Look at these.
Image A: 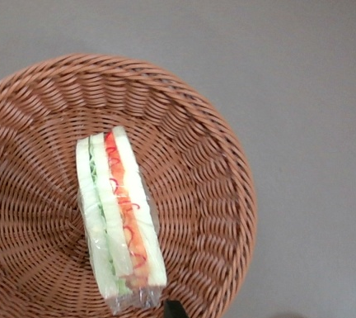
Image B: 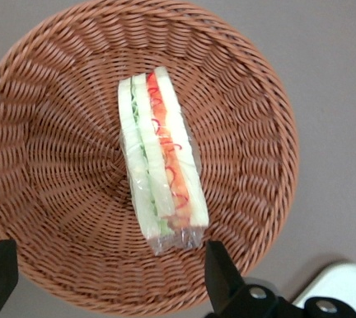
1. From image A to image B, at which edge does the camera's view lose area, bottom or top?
top
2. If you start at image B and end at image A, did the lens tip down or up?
up
